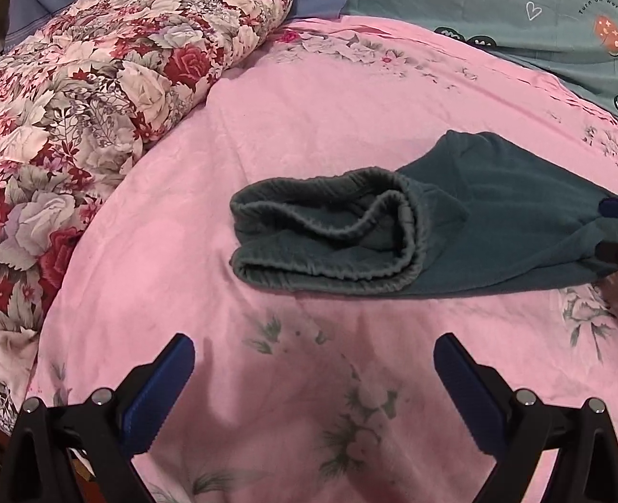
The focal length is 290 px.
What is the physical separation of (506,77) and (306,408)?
62.8cm

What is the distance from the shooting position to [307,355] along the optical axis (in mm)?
132

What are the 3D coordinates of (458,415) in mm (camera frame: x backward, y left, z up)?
(-112, -72, -79)

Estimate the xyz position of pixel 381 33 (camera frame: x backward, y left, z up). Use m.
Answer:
(-0.458, -0.144, 0.437)

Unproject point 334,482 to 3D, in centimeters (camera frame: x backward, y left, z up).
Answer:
(-9.6, -1.0, -9.8)

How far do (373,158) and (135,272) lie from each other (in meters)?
0.201

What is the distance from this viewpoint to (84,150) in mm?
176

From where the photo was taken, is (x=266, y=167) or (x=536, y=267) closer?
(x=536, y=267)

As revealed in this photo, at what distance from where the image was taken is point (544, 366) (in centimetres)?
12.1

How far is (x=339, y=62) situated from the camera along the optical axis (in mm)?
377

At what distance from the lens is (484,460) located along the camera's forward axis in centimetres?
9.5

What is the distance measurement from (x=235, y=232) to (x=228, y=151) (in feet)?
0.362

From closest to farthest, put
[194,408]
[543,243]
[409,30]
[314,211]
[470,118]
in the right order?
[194,408]
[314,211]
[543,243]
[470,118]
[409,30]

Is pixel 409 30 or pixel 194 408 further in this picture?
pixel 409 30

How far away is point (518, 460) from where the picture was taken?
0.041 meters

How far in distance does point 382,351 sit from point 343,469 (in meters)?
0.060

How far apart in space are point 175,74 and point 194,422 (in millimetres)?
315

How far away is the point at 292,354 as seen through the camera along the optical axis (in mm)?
132

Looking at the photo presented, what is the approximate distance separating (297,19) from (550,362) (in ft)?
2.258

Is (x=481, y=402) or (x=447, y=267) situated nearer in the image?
(x=481, y=402)

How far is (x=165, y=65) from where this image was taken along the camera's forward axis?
0.236 metres

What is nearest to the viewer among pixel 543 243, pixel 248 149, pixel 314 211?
pixel 314 211

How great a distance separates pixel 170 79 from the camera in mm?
246
